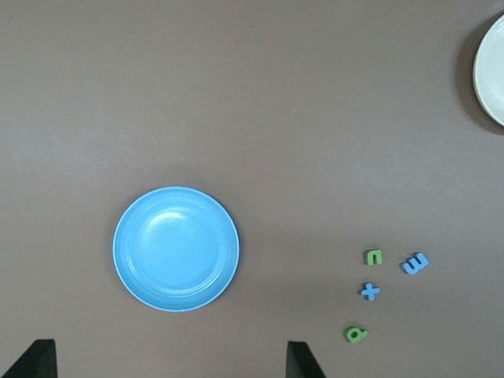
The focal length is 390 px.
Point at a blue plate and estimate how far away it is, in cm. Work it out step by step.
Position in the image: (175, 249)
Edge pixels: (113, 249), (238, 249)
Size in the image = 238 − 113 = 125 px
True size ≈ 19.8 cm
Distance from the camera = focal length × true size ÷ size in the image = 390 × 19.8 ÷ 125 = 61.8 cm
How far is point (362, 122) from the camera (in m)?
0.63
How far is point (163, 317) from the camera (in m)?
0.65
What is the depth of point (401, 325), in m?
0.65
